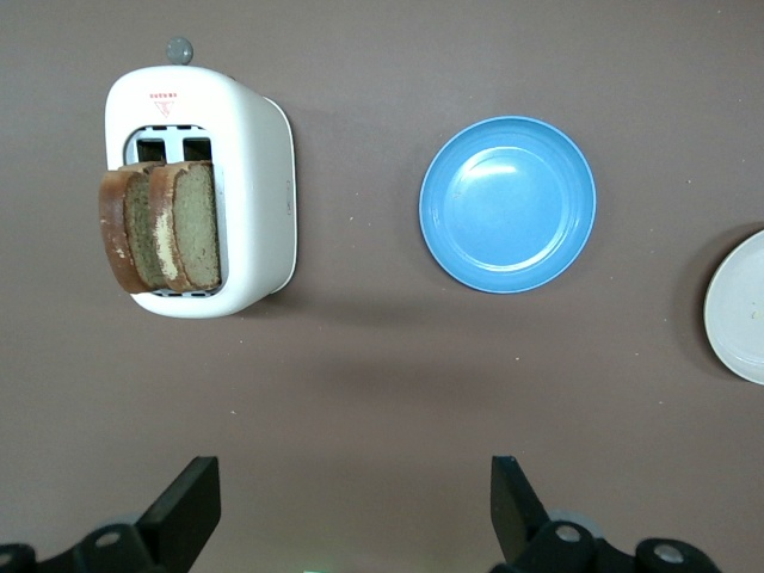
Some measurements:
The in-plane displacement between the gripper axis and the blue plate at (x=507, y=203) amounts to 0.152 m to the right and 0.132 m up.
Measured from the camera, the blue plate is 0.539 m away.
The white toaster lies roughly 0.306 m from the fingertips.
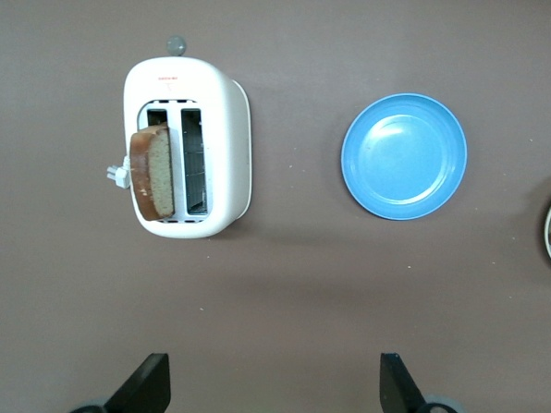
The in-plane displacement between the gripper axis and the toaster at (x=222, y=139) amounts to 0.083 m to the left and 0.143 m up.
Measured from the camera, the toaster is 0.433 m away.
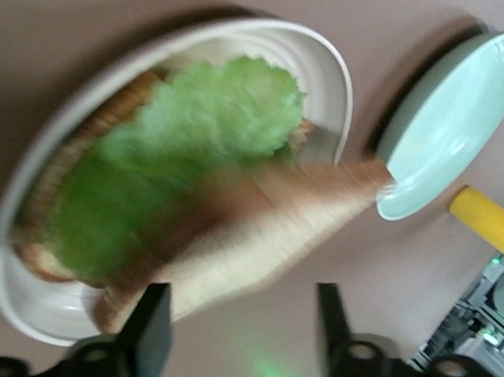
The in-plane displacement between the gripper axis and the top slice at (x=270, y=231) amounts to 0.009 m to the right and 0.018 m up.
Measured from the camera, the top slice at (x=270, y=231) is 0.188 m away.
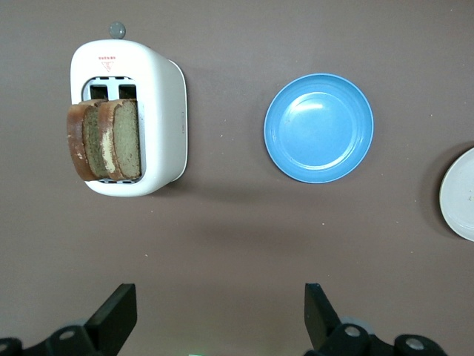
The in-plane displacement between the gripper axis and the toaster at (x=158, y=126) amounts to 0.106 m to the left and 0.118 m up.
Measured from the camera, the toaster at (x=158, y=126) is 0.409 m away.
